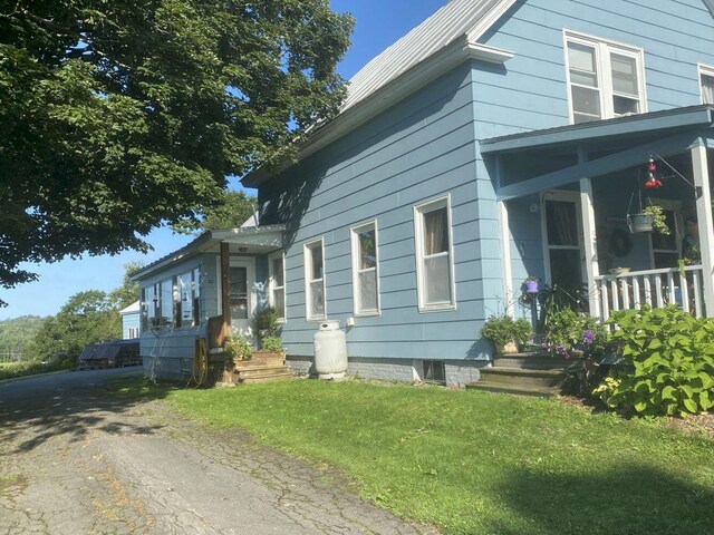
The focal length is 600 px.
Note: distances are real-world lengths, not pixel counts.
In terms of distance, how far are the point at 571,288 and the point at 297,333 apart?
6.72 m

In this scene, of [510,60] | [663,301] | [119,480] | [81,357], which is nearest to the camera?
[119,480]

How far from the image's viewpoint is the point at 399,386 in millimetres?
9719

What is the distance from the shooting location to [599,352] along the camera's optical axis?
6859 millimetres

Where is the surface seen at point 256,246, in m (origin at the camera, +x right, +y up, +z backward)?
(-2.48, 0.51, -14.76)

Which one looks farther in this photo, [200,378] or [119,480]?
[200,378]

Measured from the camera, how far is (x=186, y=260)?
16.4m

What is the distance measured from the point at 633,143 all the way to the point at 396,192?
162 inches

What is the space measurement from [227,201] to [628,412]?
305 inches

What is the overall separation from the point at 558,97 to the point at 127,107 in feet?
22.0

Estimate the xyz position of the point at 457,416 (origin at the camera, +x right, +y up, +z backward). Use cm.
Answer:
(116, -171, -689)

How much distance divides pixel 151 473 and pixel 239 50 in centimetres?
806

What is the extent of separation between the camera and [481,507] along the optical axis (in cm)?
430

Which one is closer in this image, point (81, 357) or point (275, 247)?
point (275, 247)

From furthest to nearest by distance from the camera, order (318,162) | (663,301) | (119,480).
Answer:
(318,162) → (663,301) → (119,480)

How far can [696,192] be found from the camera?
654 centimetres

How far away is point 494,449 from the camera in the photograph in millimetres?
5602

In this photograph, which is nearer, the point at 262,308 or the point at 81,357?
the point at 262,308

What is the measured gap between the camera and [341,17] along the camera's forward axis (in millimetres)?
13930

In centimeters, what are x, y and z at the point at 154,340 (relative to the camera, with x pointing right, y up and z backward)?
(-660, -238, -1958)

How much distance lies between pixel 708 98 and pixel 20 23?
1216 centimetres

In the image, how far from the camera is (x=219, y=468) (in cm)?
586

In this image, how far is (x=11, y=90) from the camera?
19.5 ft
